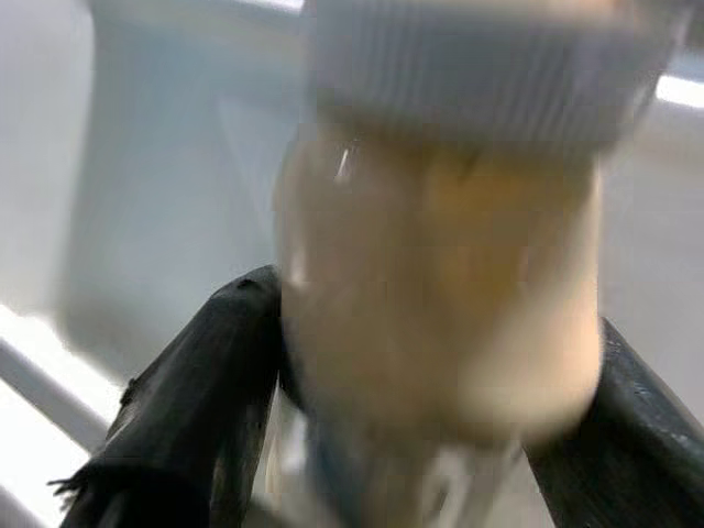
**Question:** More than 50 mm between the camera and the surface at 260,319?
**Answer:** Yes.

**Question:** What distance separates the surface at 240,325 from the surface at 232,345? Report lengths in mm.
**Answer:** Roughly 3 mm.

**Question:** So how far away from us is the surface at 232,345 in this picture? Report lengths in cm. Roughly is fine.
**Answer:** Roughly 7 cm.

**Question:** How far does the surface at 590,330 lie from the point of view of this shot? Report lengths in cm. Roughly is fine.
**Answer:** Roughly 6 cm.

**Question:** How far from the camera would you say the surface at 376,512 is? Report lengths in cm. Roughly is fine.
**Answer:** Roughly 7 cm.

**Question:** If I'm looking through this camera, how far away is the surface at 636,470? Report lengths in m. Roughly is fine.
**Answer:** Roughly 0.06 m.

